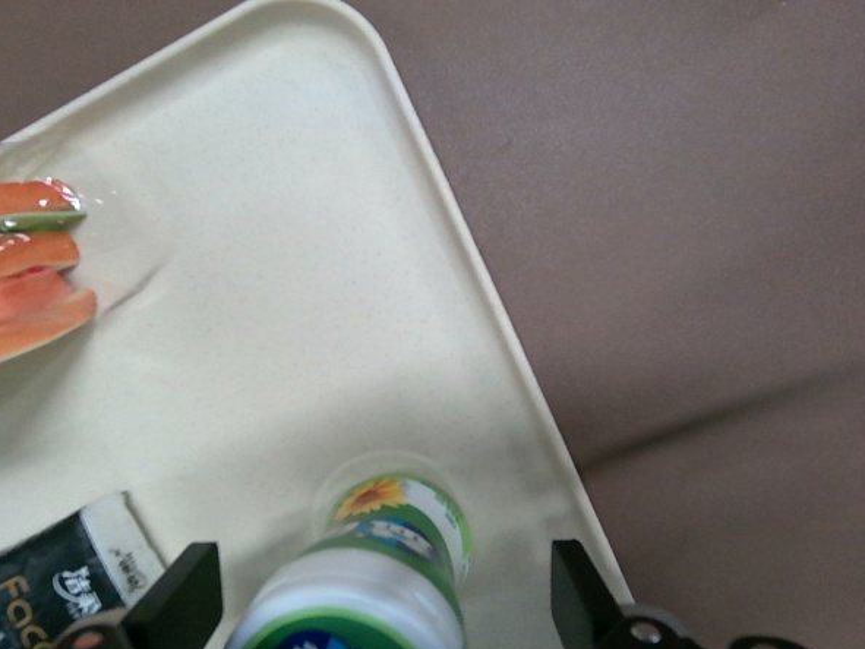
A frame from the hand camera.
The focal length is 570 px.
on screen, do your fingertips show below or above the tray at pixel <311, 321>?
Below.
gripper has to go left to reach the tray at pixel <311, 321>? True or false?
True.
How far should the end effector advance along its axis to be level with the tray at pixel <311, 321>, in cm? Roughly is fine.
~5 cm.
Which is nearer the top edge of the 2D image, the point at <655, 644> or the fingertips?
The fingertips.
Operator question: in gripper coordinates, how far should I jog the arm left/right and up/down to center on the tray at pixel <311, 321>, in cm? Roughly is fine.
3 cm left; 6 cm up.
